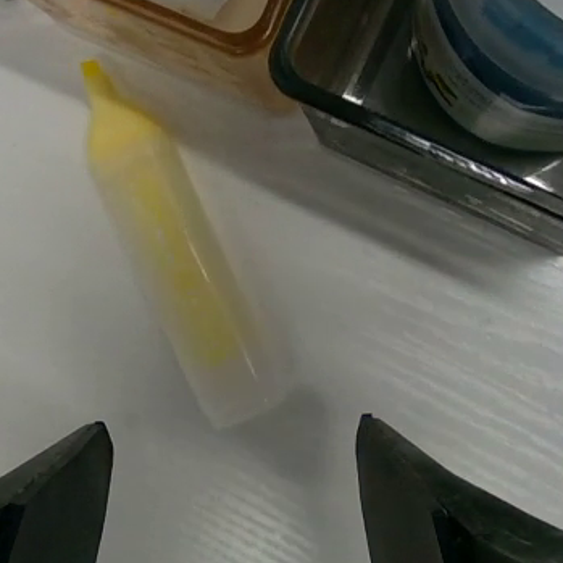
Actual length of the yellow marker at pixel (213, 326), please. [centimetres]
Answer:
10.6 centimetres
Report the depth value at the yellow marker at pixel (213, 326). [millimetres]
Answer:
174 millimetres
